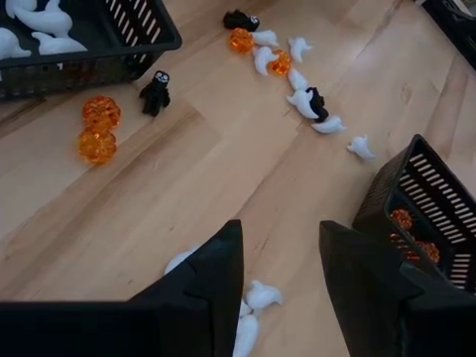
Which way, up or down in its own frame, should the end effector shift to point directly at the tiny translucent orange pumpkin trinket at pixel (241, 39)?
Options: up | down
up
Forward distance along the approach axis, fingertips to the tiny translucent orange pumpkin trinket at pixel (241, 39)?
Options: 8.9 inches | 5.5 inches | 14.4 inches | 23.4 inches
8.9 inches
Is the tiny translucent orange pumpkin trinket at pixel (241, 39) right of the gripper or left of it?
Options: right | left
left
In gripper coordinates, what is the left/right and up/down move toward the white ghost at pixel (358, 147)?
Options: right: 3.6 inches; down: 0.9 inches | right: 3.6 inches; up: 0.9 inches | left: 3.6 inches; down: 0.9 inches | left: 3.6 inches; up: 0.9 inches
right: 3.6 inches; down: 0.9 inches
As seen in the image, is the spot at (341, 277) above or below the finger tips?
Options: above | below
below
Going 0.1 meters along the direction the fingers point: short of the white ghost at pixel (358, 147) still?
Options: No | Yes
Yes
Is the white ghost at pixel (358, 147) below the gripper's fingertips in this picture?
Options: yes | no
no
